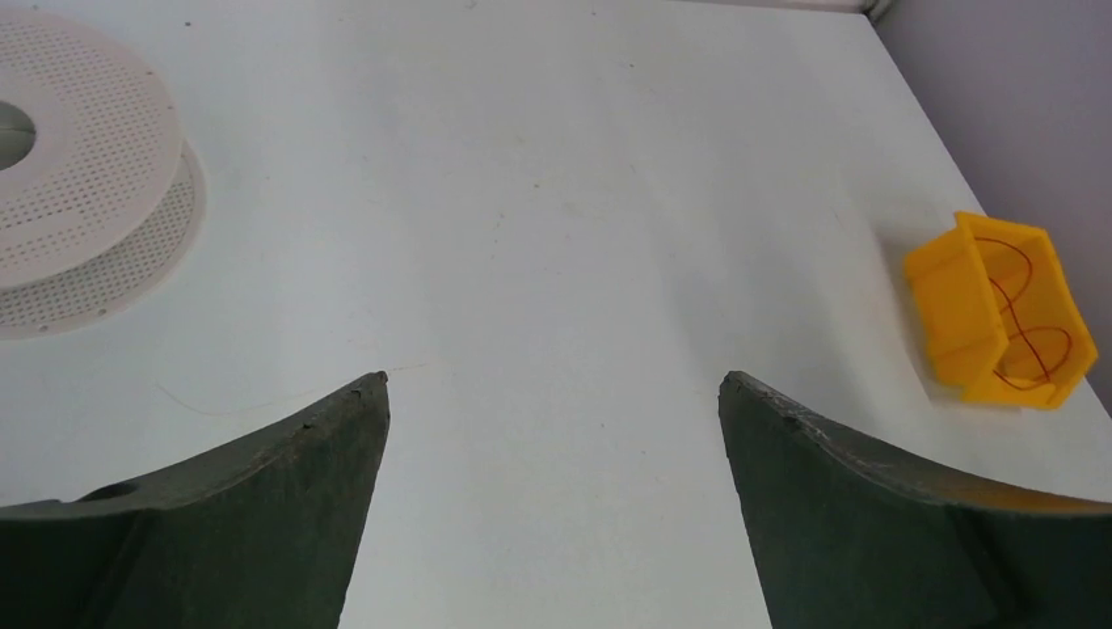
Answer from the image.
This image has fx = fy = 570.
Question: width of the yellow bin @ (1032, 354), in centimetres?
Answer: about 14.4 centimetres

